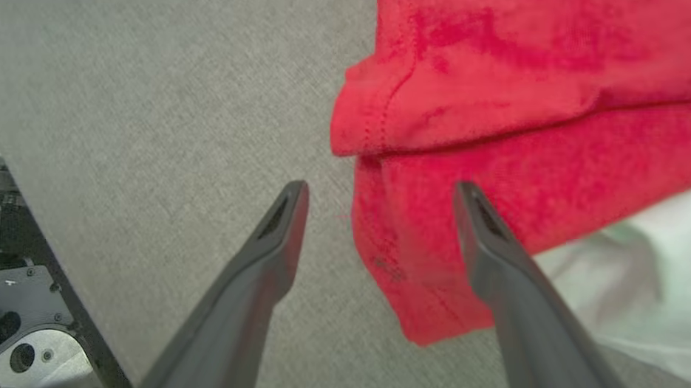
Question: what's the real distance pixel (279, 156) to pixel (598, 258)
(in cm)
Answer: ~12.6 cm

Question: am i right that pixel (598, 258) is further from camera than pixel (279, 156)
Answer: no

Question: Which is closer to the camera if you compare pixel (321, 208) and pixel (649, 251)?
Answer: pixel (649, 251)

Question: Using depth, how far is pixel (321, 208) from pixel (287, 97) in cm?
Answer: ~5.4 cm

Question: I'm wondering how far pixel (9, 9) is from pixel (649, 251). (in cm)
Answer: ~31.8 cm

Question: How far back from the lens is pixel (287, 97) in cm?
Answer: ~16.4 cm

